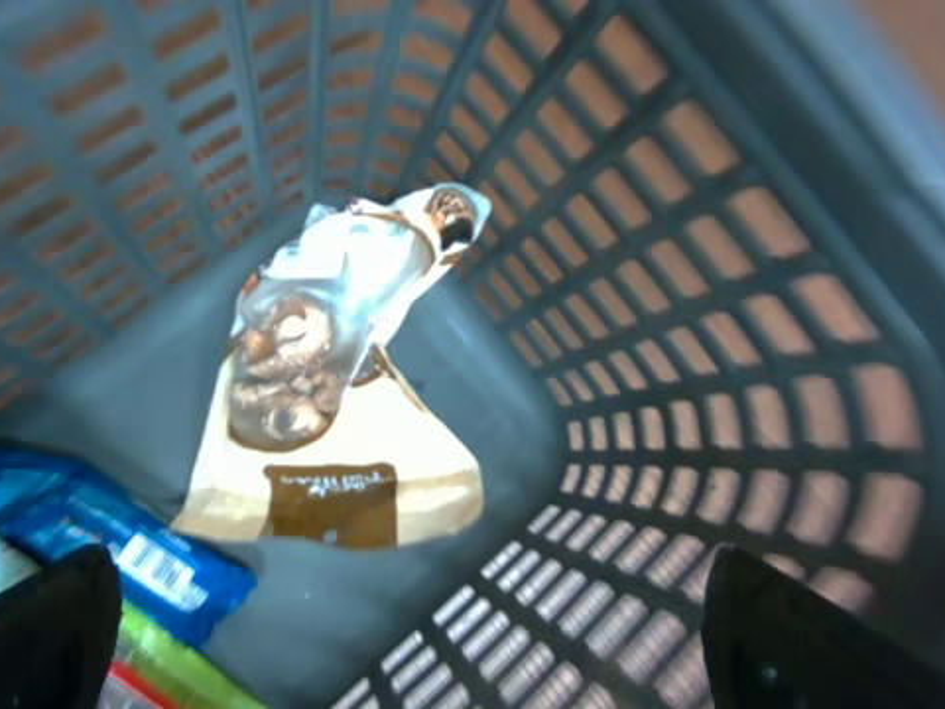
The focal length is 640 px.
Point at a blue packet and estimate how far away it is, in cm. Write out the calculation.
Location: (34, 493)
Opposite edges: (43, 557), (90, 466)
Apparent size = √((90 − 43)² + (557 − 466)²) = 102 px
Physical size ≈ 4.8 cm
Depth = focal length × physical size ÷ apparent size = 640 × 4.8 ÷ 102 = 30.1 cm
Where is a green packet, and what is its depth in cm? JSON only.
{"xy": [166, 660], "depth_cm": 31.5}
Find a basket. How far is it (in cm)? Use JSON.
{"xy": [711, 347], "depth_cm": 25.5}
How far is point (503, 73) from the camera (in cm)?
25.4
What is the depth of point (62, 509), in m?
0.31
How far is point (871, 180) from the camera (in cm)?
17.4
